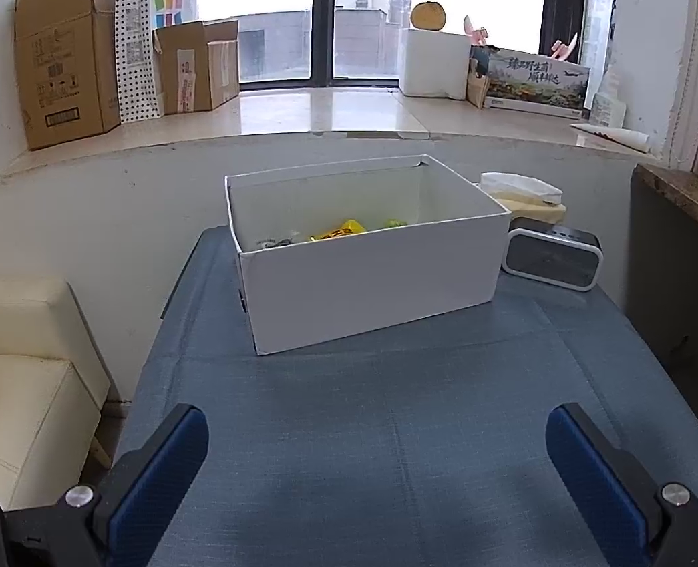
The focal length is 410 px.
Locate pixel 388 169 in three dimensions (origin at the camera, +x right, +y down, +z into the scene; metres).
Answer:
(0.054, -0.158, 0.556)

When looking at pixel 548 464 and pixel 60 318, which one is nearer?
pixel 548 464

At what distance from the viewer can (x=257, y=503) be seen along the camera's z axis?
273 millimetres

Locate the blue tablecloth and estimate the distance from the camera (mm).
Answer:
(389, 425), 336 mm

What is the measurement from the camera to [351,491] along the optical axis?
0.283m

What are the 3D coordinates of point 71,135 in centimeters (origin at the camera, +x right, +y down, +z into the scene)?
(-63.1, -33.0, 72.5)

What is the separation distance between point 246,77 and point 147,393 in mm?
1009

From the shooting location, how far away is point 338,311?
1.323 feet

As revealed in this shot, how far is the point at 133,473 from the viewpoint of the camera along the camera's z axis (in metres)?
0.077

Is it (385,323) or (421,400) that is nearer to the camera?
(421,400)

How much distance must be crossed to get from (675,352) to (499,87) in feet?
3.484

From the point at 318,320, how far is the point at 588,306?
0.342 meters

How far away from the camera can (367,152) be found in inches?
25.92

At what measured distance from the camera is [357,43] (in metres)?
1.041

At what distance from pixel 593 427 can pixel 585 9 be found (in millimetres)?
1320

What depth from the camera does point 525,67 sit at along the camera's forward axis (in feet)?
2.750

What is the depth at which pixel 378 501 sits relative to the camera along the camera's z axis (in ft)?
0.909

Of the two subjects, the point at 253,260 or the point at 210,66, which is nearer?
the point at 253,260

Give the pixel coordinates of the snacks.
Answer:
(340, 230)

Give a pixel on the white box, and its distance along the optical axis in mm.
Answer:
(367,253), 375 mm
